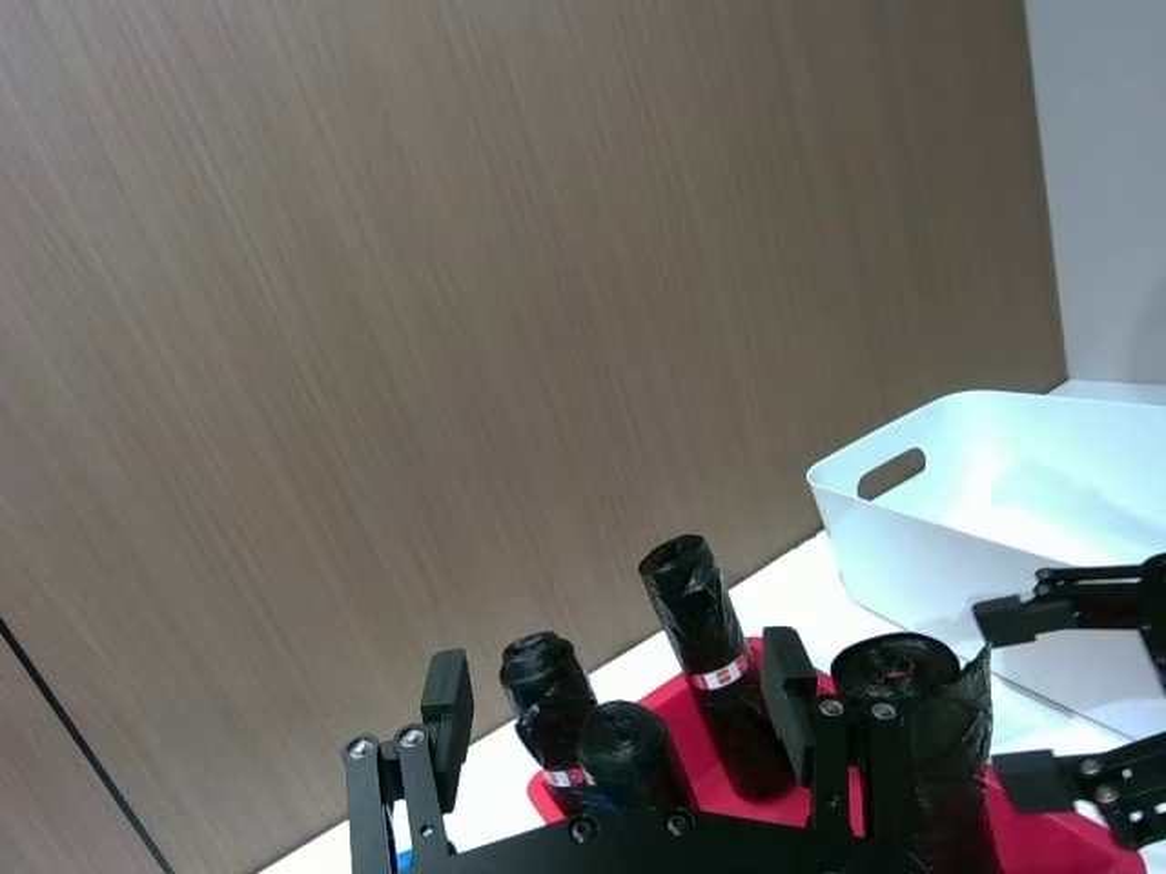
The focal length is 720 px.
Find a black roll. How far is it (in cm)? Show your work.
Position in the image: (629, 756)
Edges: (590, 778), (673, 745)
Apparent span = √((673 - 590)² + (778 - 745)²) = 89 px
Physical span ≈ 3.6 cm
Distance = focal length × physical span / apparent span = 720 × 3.6 / 89 = 29.1 cm
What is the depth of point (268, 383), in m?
0.482
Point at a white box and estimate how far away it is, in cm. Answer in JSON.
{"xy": [1033, 481], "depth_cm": 59.9}
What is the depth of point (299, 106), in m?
0.470
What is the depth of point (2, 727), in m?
0.437
